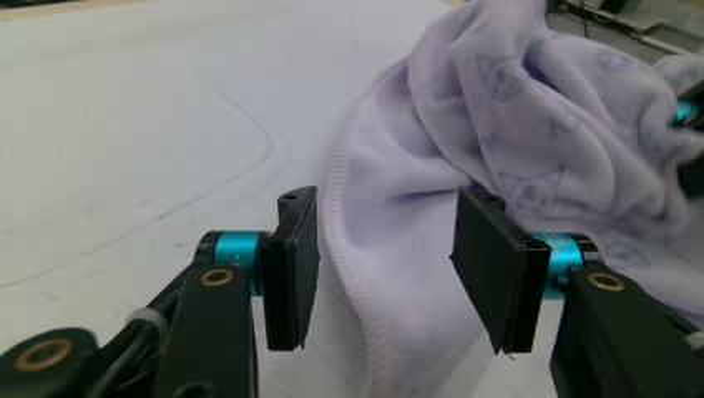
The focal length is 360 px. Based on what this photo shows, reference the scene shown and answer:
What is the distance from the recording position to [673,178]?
162 mm

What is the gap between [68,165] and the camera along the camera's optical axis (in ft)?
0.56

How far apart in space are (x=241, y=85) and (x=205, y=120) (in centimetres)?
4.5

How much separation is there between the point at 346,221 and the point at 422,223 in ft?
0.12

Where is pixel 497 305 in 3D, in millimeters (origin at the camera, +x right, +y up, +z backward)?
(31, -23, -77)

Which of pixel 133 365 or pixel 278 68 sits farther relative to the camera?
pixel 278 68

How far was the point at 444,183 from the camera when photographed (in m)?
0.18

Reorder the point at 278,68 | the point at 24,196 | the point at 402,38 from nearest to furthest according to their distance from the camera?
the point at 24,196, the point at 278,68, the point at 402,38

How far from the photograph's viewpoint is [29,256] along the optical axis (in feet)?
0.45

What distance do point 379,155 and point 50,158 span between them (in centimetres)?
15.8

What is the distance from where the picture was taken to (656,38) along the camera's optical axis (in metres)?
2.57

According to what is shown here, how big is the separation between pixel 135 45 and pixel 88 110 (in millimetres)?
83

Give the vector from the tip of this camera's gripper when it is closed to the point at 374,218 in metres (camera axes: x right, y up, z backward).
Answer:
(0.001, -0.001, -0.052)

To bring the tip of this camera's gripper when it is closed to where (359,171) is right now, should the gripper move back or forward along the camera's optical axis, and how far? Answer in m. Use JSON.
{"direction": "forward", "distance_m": 0.058}

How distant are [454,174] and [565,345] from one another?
123 mm

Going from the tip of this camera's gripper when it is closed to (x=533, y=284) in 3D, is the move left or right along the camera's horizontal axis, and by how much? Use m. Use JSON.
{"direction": "right", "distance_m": 0.026}

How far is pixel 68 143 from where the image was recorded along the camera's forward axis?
0.589 ft

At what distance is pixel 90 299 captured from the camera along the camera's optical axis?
128mm

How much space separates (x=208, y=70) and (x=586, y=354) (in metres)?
0.26

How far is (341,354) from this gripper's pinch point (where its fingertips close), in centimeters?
5.2

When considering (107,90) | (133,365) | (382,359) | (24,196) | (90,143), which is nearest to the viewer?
(133,365)

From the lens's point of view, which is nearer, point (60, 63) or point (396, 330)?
point (396, 330)

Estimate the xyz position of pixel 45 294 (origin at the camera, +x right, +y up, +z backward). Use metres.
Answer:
(-0.109, -0.034, -0.127)

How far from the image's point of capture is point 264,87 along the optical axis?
0.24m

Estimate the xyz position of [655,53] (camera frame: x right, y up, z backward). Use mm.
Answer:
(1975, 949, -2335)

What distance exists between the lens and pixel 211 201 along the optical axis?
16.8cm

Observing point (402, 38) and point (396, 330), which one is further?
point (402, 38)
